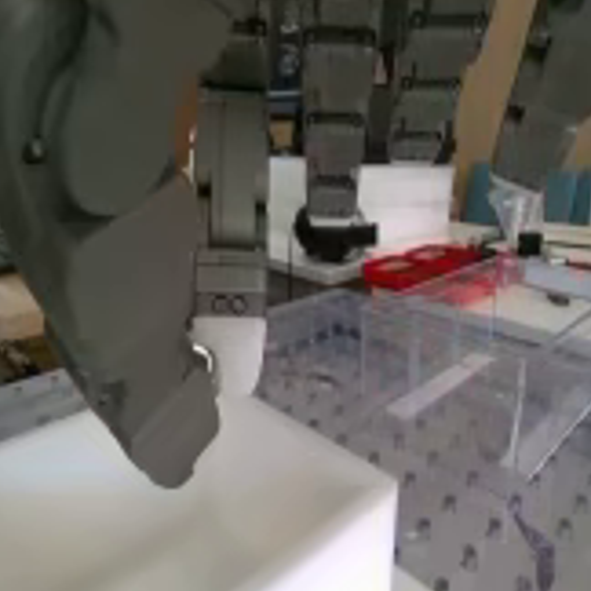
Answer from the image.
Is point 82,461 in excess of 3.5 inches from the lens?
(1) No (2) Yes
2
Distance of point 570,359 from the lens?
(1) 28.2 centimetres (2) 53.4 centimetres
1
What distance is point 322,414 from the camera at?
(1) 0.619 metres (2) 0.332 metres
2
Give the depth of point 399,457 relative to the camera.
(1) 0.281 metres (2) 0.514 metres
1
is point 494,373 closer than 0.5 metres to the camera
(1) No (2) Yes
2
